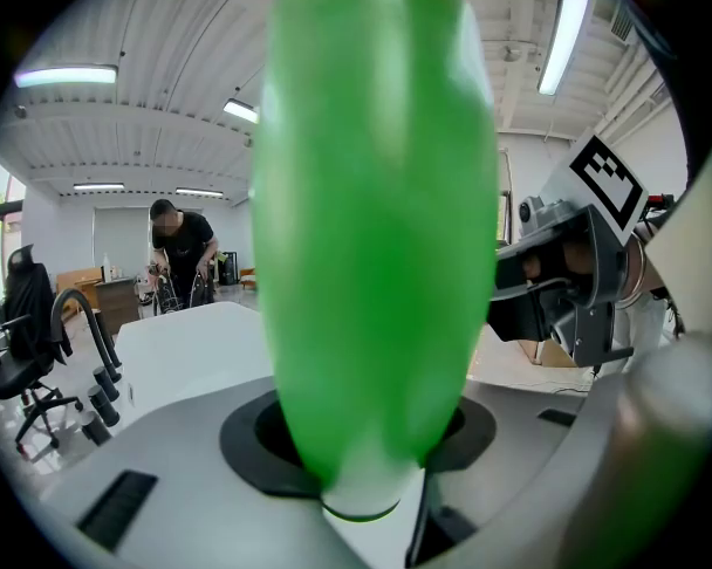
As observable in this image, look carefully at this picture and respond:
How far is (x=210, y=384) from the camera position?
1.160ft

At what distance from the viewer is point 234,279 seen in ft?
15.05

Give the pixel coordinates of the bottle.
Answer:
(371, 232)

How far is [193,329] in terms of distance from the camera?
2.090 ft

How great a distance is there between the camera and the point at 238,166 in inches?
109.77

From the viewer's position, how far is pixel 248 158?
101.83 inches

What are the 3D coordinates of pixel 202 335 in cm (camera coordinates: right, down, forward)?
(-66.1, 22.3, 59.8)

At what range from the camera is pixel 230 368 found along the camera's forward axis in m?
0.44

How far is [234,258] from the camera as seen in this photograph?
452.8 centimetres

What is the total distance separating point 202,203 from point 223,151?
8.676ft

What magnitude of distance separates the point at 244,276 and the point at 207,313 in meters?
3.78

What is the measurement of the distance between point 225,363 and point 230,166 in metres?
4.10

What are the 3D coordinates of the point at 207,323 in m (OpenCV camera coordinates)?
(-0.736, 0.198, 0.711)

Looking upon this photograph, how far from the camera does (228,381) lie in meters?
0.38
